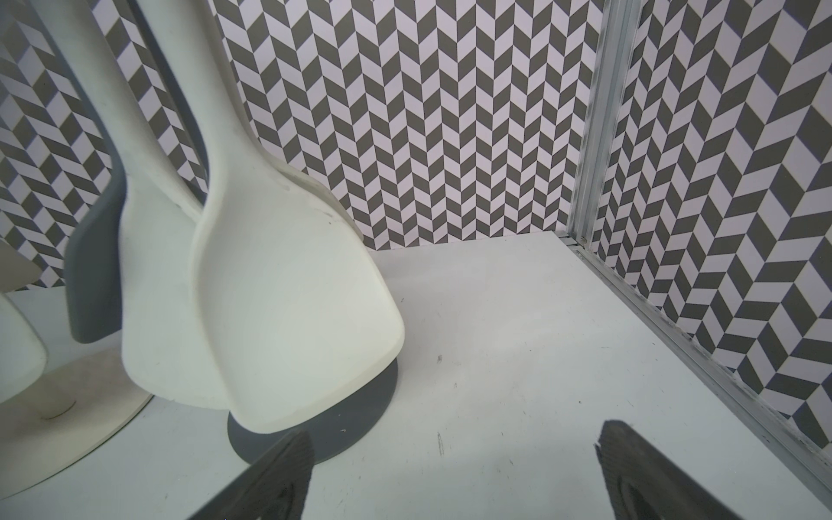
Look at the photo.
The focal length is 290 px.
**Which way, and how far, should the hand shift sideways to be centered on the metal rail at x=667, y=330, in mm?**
For the metal rail at x=667, y=330: 269 mm right.

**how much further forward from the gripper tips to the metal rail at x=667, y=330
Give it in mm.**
Looks like 203 mm.

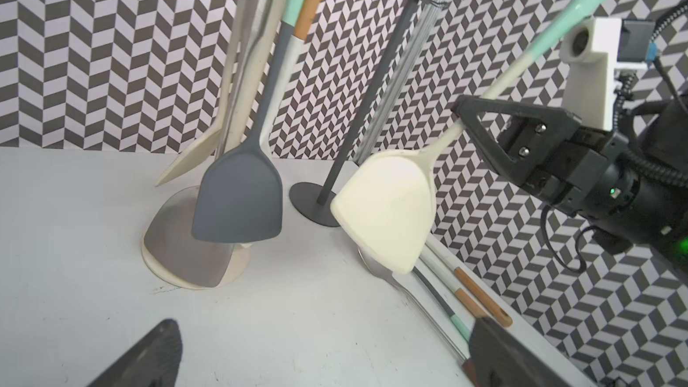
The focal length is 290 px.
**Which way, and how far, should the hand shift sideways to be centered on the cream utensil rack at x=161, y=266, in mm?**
For the cream utensil rack at x=161, y=266: 173 mm left.

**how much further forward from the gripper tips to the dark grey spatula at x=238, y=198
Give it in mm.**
Looks like 196 mm.

